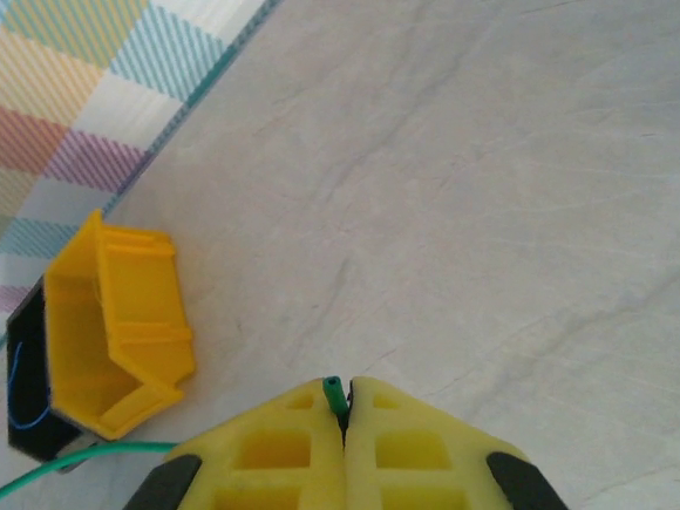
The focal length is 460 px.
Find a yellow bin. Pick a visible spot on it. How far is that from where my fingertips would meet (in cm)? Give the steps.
Where the fingertips would meet: at (343, 405), depth ≈ 9.3 cm
Yellow bin: at (119, 332), depth ≈ 36.5 cm
Ahead = object depth - fingertip depth = 36.5 - 9.3 = 27.2 cm
Right of the fingertips ≈ -17.4 cm
Down from the fingertips ≈ 4.5 cm
Distance = √(ahead² + right² + down²) = √(27.2² + (-17.4)² + 4.5²) = 32.6 cm
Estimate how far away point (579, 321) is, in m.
0.22
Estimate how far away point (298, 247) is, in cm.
35.3
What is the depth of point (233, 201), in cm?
41.4
